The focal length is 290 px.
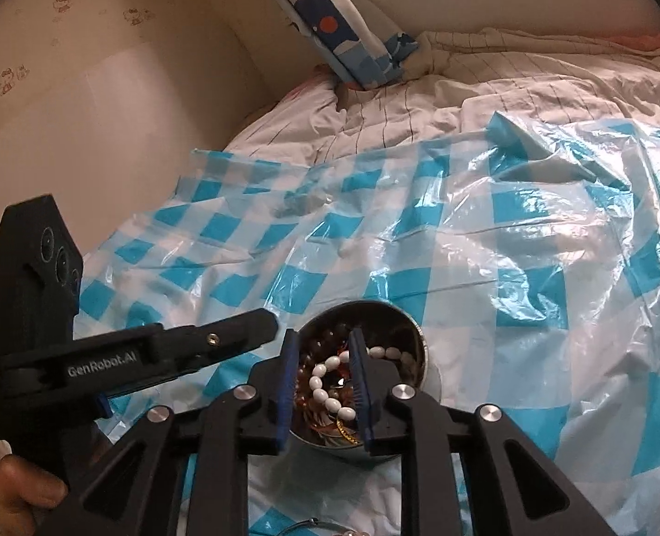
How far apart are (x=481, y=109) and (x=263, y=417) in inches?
20.17

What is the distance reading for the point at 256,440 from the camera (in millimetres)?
64

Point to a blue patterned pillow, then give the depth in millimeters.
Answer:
(337, 28), 593 millimeters

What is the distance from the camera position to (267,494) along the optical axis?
0.489 ft

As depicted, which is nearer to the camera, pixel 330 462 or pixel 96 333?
pixel 330 462

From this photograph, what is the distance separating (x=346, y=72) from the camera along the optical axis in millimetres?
683

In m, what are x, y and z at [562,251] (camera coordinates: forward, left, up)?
(0.170, -0.185, 0.014)

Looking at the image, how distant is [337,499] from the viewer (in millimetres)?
134

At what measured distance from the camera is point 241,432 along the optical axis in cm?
6.4

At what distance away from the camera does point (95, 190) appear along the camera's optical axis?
55.0 centimetres

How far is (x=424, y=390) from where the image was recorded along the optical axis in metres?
0.13

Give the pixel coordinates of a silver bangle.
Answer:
(290, 529)

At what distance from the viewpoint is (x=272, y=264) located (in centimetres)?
35.0

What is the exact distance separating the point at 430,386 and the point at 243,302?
0.801 ft

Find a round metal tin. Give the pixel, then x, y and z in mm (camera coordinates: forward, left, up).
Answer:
(408, 324), at (158, -46, -33)

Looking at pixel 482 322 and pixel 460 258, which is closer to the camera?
pixel 482 322

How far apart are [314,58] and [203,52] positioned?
0.43 meters

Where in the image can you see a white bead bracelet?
(320, 395)

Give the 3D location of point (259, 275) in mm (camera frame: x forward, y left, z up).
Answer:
(348, 87, -10)

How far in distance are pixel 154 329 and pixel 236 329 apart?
4.1cm

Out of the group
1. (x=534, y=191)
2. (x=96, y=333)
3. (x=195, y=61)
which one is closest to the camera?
(x=534, y=191)
